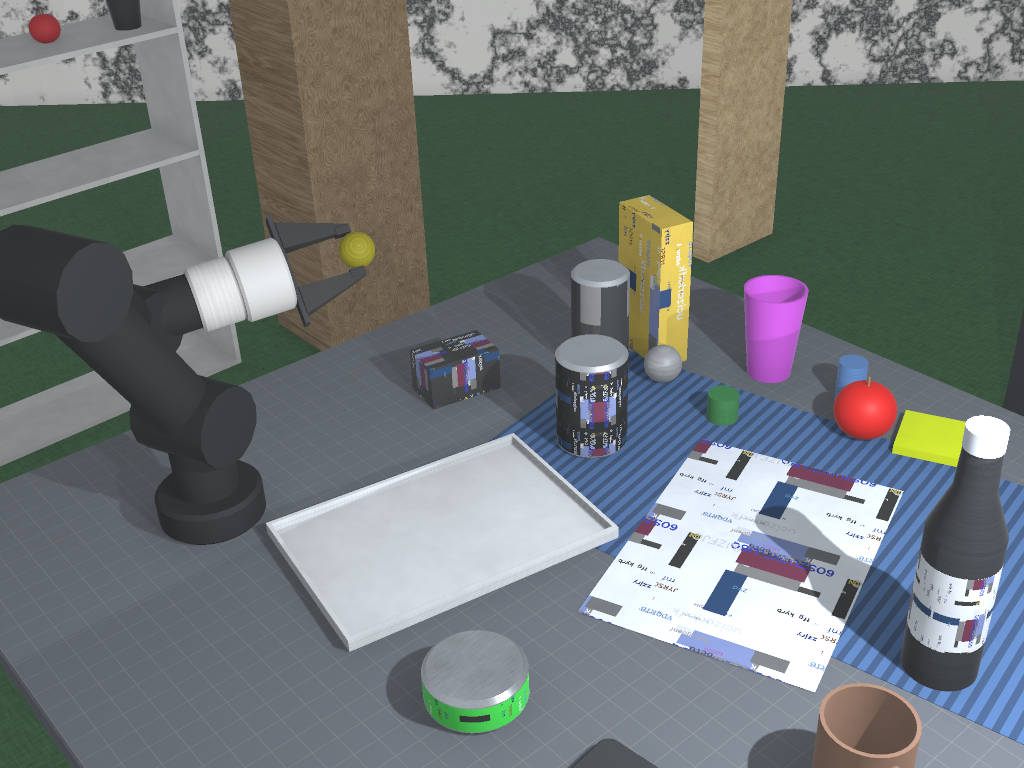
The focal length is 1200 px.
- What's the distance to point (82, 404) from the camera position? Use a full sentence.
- Point (82, 404) is at a depth of 2.73 meters.
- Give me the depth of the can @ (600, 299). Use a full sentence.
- Seen from the camera, the can @ (600, 299) lies at a depth of 1.32 meters.
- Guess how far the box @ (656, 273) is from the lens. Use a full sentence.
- The estimated depth of the box @ (656, 273) from the camera is 1.33 meters.
